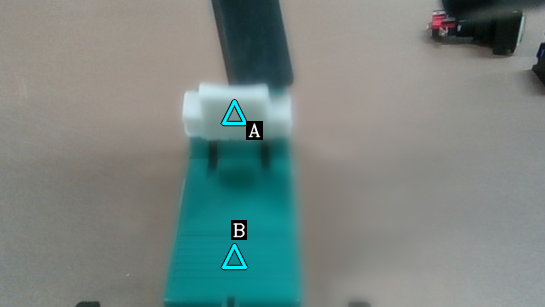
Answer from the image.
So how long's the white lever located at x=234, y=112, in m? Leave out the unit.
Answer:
0.042
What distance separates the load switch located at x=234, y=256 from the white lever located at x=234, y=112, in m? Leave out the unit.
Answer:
0.052
